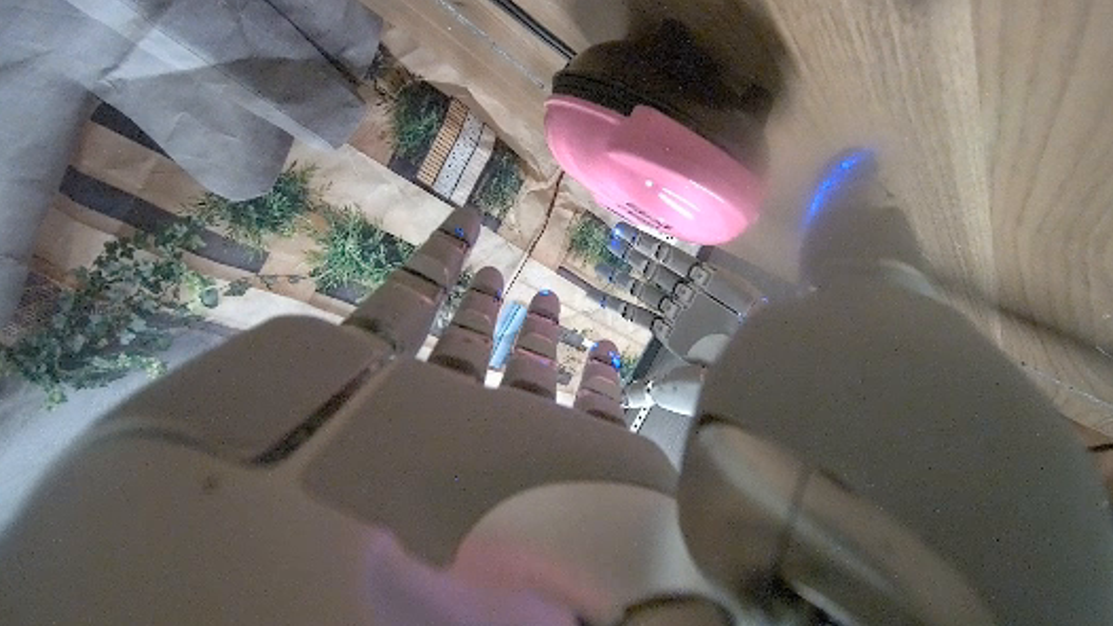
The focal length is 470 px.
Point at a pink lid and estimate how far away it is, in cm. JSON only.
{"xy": [652, 170], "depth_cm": 18.4}
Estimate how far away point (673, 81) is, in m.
0.195
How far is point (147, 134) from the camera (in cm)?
50.9
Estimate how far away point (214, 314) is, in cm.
57.9
